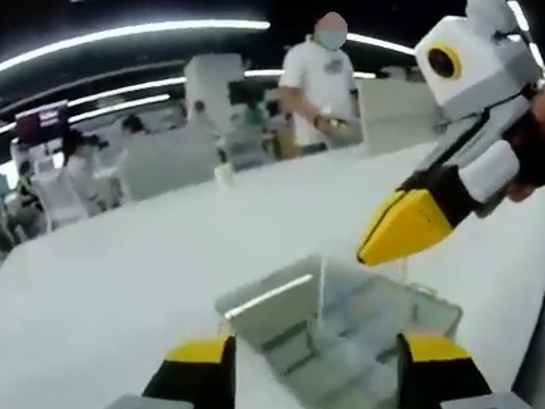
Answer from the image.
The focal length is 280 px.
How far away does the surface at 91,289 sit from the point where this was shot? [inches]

About 17.7 inches

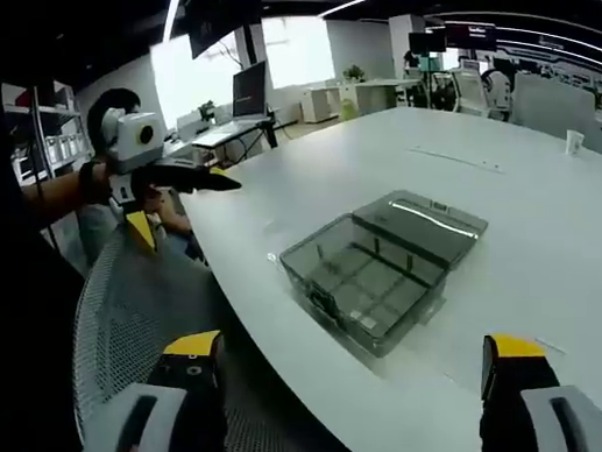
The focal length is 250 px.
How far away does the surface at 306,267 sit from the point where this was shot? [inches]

About 12.7 inches

